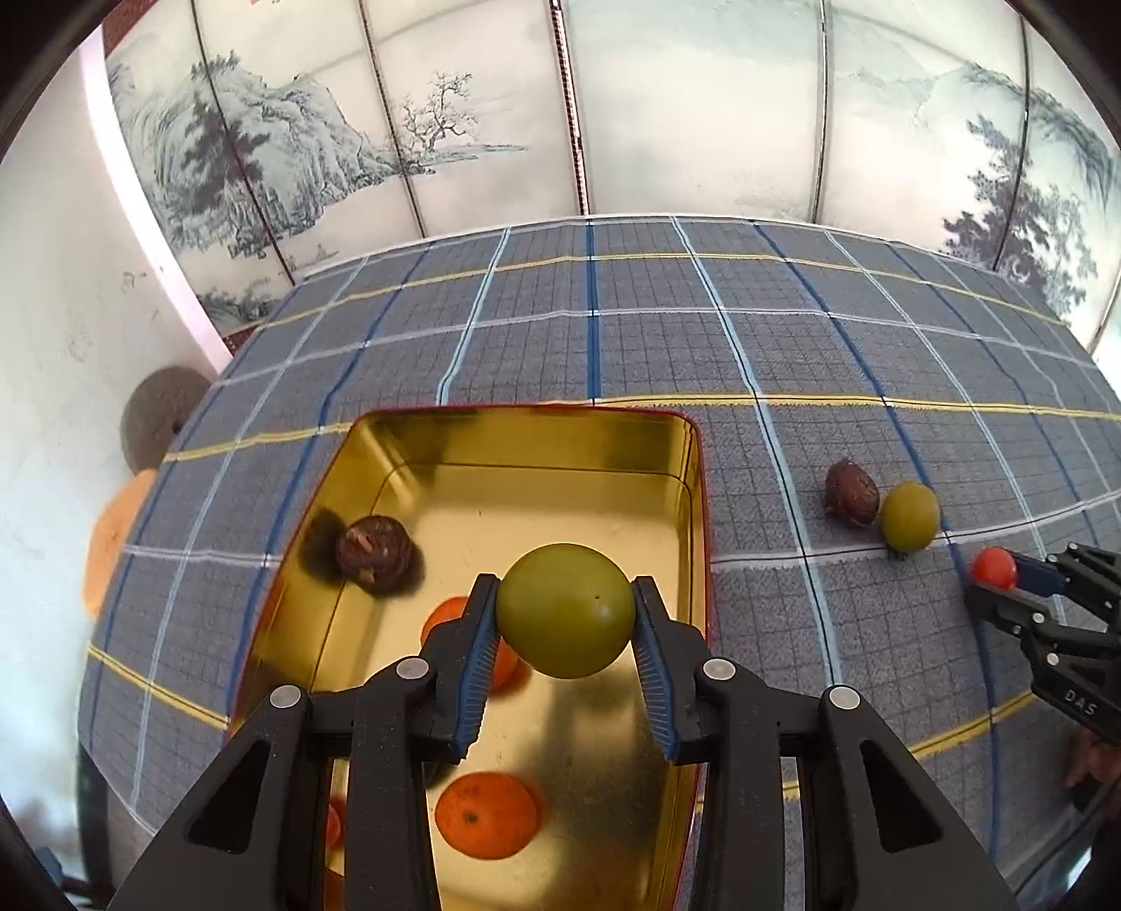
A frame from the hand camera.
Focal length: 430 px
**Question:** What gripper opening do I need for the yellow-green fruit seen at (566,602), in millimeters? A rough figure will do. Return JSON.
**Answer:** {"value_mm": 35}

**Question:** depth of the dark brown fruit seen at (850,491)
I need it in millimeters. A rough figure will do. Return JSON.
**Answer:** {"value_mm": 176}

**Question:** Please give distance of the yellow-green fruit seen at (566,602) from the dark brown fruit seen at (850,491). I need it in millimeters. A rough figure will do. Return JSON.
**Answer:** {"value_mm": 162}

